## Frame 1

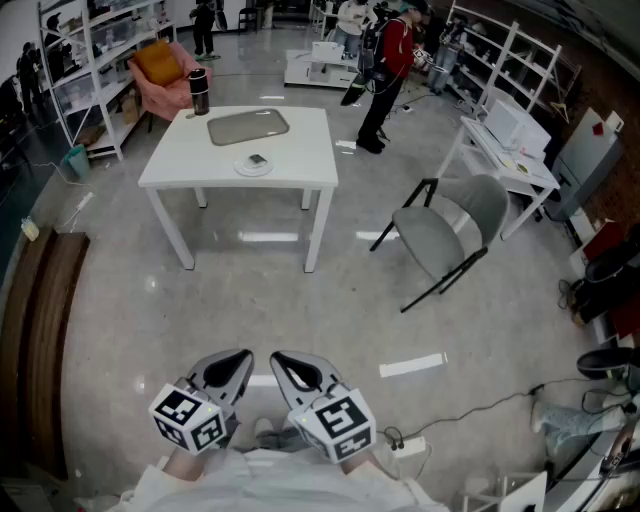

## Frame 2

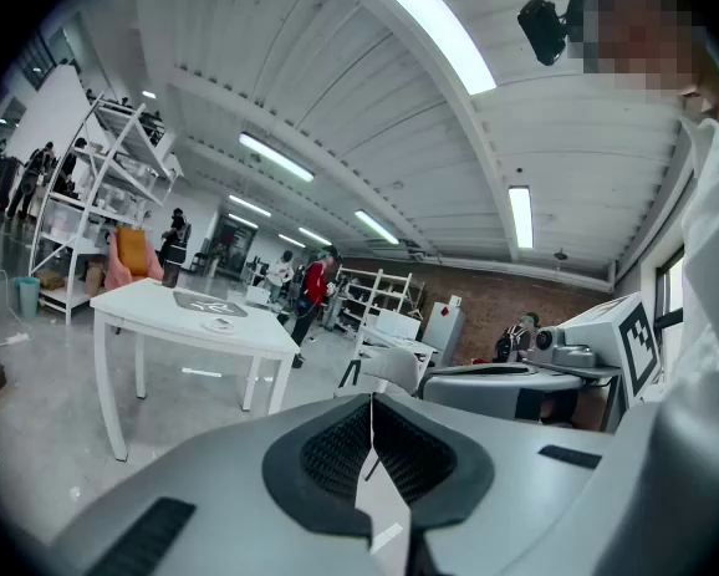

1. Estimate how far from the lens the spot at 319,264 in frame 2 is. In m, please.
Approx. 2.14 metres
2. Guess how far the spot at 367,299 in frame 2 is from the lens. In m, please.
Approx. 5.23 metres
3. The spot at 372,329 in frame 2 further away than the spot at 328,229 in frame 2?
No
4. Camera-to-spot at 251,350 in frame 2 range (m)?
Approx. 0.68 metres
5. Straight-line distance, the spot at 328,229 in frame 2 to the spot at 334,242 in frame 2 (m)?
Approx. 0.51 metres
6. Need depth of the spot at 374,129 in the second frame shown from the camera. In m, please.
Approx. 1.88 metres
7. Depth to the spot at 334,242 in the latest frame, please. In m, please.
Approx. 6.03 metres
